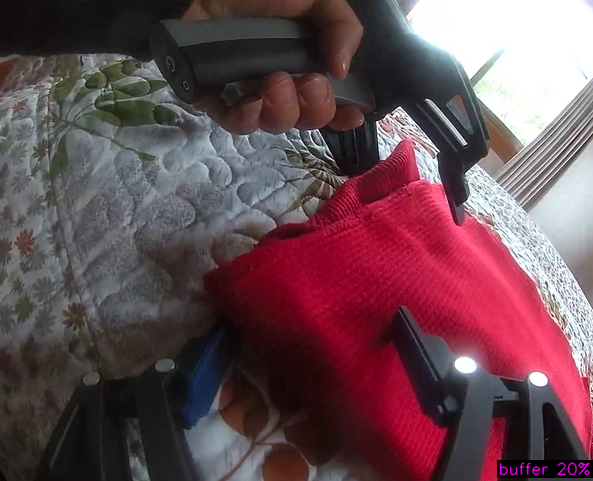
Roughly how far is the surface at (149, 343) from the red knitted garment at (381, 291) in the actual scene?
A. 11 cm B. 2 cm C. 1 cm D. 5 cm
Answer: A
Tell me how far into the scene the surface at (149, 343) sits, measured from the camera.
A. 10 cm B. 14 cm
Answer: A
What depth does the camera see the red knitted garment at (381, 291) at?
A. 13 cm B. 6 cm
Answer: A
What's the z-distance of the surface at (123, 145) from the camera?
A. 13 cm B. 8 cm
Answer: A
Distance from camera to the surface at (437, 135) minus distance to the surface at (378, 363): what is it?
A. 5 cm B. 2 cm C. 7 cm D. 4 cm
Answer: A
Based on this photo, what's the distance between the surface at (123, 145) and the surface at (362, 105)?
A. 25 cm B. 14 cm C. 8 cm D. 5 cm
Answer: B
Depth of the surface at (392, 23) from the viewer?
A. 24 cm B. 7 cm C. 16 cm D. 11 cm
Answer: D
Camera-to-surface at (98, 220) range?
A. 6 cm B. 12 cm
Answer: B
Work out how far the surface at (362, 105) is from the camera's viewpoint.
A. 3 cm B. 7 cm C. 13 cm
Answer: C
